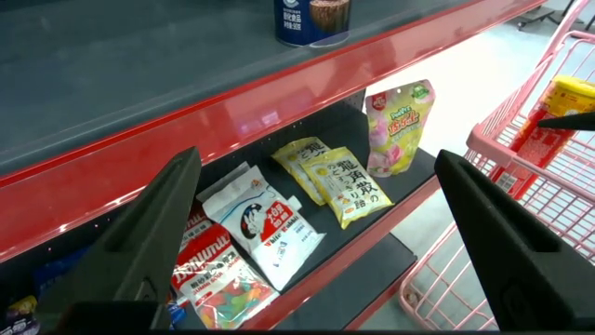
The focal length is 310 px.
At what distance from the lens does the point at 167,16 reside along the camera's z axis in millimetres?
316

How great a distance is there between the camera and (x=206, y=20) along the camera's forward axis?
306 mm

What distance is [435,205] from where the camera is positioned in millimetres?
1218

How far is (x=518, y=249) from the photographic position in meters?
0.085

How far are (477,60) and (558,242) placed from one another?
2862 millimetres

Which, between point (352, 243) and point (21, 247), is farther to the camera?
point (352, 243)

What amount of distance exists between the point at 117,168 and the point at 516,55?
10.484 feet

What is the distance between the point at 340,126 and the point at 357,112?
0.271 feet

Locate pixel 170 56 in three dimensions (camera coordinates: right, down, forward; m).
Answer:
(-0.103, -0.094, 0.247)

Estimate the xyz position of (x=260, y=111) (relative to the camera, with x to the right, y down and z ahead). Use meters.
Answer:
(-0.027, -0.045, 0.224)

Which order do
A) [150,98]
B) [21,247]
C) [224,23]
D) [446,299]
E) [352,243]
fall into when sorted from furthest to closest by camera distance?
[446,299]
[352,243]
[224,23]
[150,98]
[21,247]

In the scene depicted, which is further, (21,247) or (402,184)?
(402,184)

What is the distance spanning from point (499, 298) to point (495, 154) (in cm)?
46.6

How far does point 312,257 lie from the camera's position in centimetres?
56.1

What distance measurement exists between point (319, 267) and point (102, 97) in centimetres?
45.0

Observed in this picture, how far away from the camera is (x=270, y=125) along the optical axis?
9.12 inches

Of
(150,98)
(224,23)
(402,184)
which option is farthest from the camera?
(402,184)

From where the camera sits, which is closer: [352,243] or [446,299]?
[352,243]

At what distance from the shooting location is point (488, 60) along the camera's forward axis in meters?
2.449

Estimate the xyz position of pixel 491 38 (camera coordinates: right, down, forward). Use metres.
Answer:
(1.719, -1.192, 2.703)

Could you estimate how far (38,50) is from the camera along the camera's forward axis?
262 mm

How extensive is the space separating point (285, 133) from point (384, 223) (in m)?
0.307

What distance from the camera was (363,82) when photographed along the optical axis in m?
0.273
